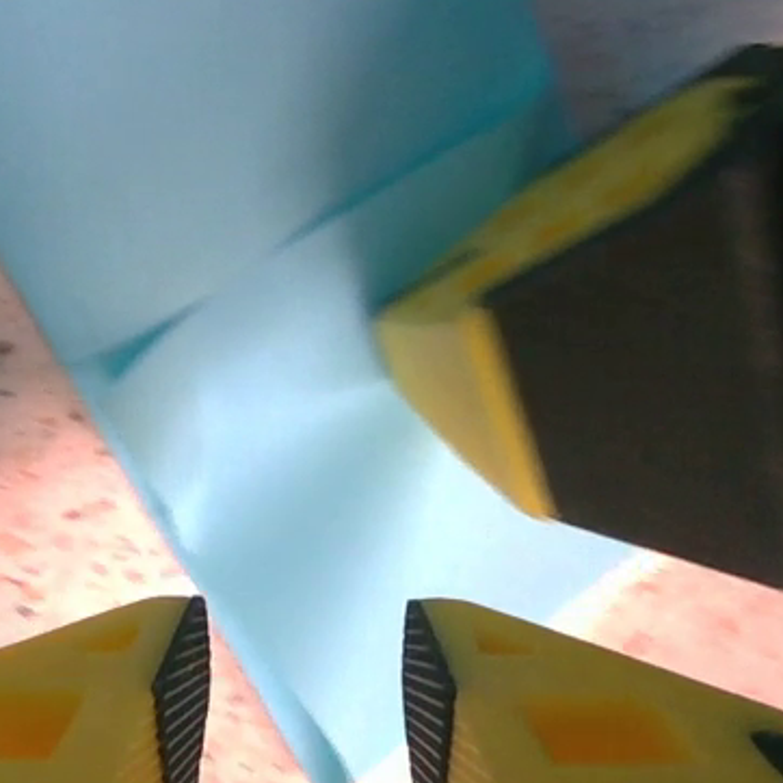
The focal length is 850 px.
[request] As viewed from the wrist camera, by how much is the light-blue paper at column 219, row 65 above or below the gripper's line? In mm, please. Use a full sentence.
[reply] In the tool frame, the up-or-down offset from the tool line to the light-blue paper at column 219, row 65 is 50 mm up.
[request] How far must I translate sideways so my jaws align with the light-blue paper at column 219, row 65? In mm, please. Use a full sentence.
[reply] The arm's lateral step to align the jaws with the light-blue paper at column 219, row 65 is 14 mm left.
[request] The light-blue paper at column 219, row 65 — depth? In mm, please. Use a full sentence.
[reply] As far as I can tell, the light-blue paper at column 219, row 65 is 130 mm from the camera.
